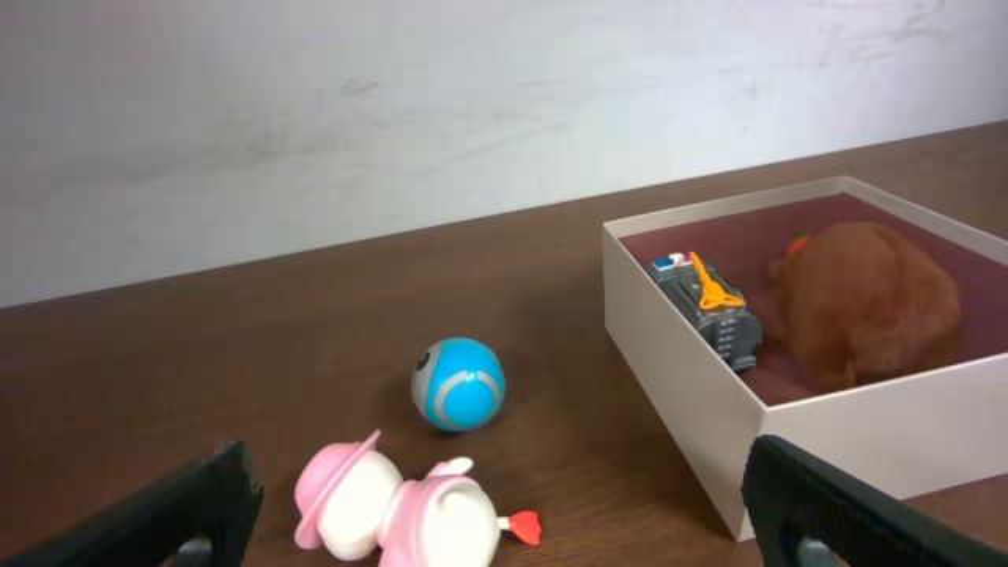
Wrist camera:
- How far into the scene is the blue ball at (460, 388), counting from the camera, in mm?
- ~304 millimeters.
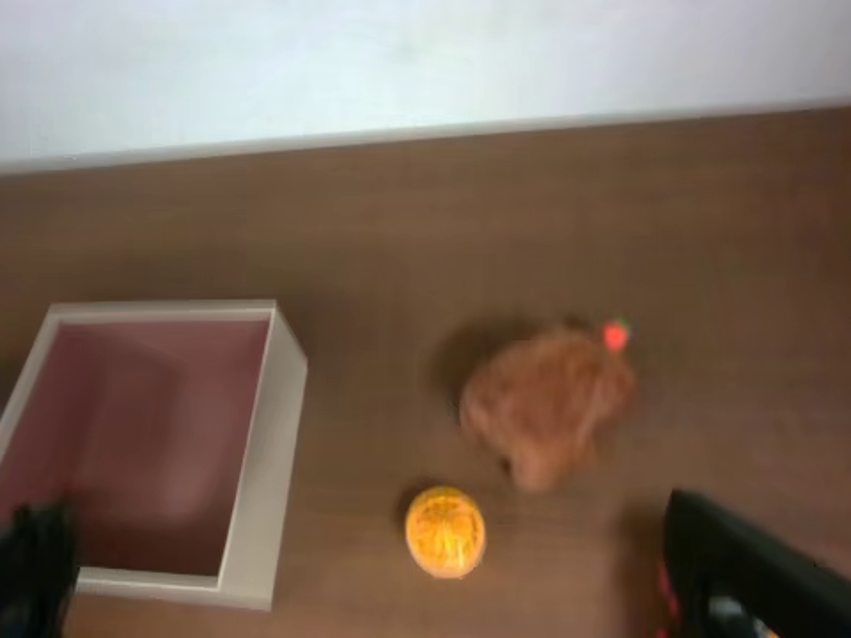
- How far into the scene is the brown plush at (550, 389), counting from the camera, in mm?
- ~361 millimeters.
